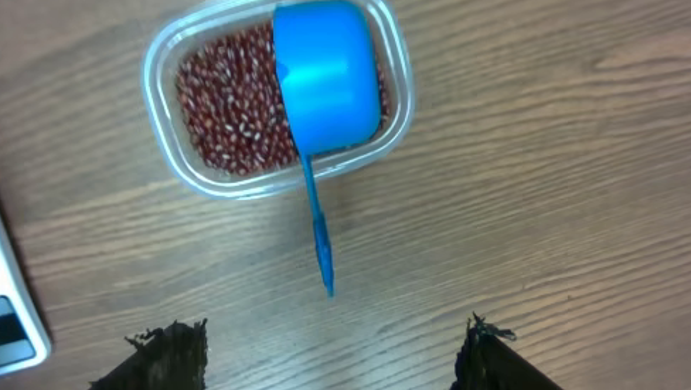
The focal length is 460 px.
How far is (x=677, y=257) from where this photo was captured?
1.318ft

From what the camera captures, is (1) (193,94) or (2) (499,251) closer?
(1) (193,94)

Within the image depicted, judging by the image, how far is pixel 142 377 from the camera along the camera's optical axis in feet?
0.224

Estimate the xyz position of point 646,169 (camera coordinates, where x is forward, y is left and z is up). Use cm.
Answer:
(38.5, -25.1, 2.1)

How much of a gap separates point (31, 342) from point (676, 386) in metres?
0.545

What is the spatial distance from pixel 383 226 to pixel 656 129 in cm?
24.0

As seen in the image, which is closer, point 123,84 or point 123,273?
point 123,84

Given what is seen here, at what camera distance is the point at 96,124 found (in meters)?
0.335

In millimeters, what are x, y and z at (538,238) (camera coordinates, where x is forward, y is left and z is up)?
(386, -161, -36)

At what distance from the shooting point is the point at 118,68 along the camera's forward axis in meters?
0.330

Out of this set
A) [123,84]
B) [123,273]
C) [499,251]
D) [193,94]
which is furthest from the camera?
[499,251]

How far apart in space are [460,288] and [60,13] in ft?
1.217

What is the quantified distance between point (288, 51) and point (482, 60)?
197mm

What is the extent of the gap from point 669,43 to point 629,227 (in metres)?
0.153

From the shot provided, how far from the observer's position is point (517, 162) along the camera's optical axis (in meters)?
0.372

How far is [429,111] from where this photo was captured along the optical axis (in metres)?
0.358

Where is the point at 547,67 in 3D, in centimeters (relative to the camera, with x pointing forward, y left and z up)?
(36.2, -15.9, 10.1)

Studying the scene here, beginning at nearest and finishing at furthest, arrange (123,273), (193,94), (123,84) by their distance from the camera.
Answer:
1. (193,94)
2. (123,84)
3. (123,273)

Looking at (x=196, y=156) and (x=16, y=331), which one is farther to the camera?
(x=16, y=331)

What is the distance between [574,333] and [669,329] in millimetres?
89

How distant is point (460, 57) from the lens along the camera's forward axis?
1.159ft

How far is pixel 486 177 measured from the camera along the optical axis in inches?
14.65

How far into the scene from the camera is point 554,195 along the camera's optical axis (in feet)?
1.249
